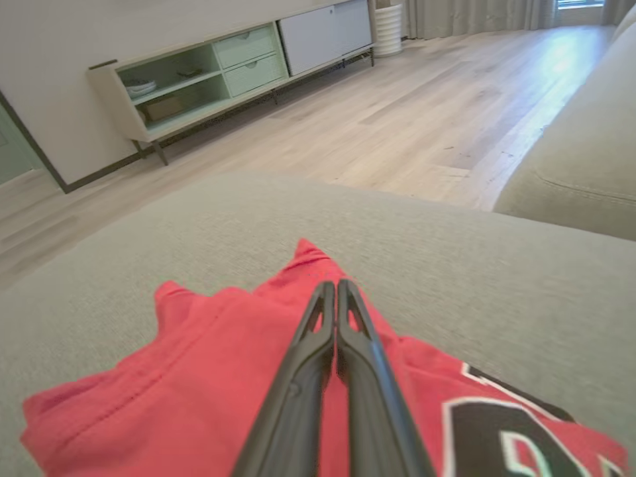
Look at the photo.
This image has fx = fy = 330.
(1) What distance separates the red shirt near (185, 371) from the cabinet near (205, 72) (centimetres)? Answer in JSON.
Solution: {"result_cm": 212.9}
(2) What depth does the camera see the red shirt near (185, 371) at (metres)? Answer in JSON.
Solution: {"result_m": 0.152}
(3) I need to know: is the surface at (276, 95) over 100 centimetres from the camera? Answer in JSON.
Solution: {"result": true}
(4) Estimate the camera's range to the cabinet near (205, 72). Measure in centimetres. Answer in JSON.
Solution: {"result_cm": 194.1}
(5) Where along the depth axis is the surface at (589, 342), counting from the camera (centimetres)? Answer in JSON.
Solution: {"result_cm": 15.7}
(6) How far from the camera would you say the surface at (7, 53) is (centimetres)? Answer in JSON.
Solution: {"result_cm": 155.0}
